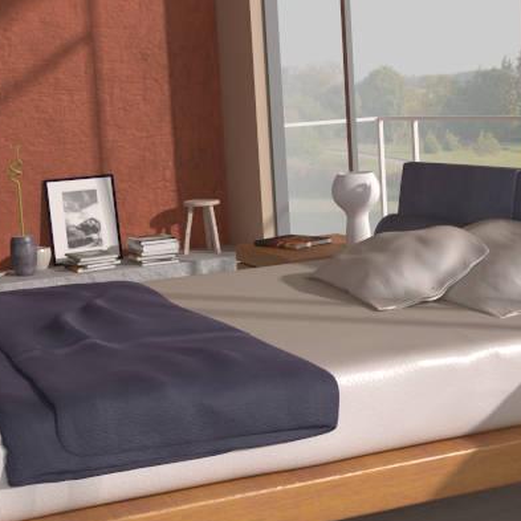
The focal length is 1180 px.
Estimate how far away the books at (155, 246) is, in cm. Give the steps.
Edges: (125, 246), (179, 245)
Physical span: about 34.5 cm
Span in pixels = sqrt((179 - 125)^2 + (246 - 245)^2) = 54 px
Distance from the camera = focal length * physical span / span in pixels = 1180 * 34.5 / 54 = 753.9 cm
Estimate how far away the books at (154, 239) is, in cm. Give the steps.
Edges: (126, 242), (176, 238)
Physical span: about 31.7 cm
Span in pixels = sqrt((176 - 126)^2 + (242 - 238)^2) = 50 px
Distance from the camera = focal length * physical span / span in pixels = 1180 * 31.7 / 50 = 748.1 cm
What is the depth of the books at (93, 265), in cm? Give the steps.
Edges: (63, 266), (120, 263)
Physical span: about 35.7 cm
Span in pixels = sqrt((120 - 63)^2 + (266 - 263)^2) = 57 px
Distance from the camera = focal length * physical span / span in pixels = 1180 * 35.7 / 57 = 739.1 cm
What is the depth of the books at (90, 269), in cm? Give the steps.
Edges: (67, 269), (115, 267)
Physical span: about 30.5 cm
Span in pixels = sqrt((115 - 67)^2 + (269 - 267)^2) = 48 px
Distance from the camera = focal length * physical span / span in pixels = 1180 * 30.5 / 48 = 749.8 cm
